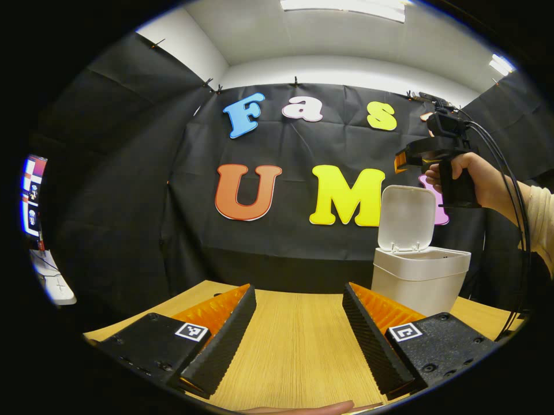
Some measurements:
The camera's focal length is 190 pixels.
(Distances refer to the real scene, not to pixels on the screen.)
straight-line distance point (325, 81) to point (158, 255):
54.5 inches
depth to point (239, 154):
33.2 inches
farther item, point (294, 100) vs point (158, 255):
point (294, 100)
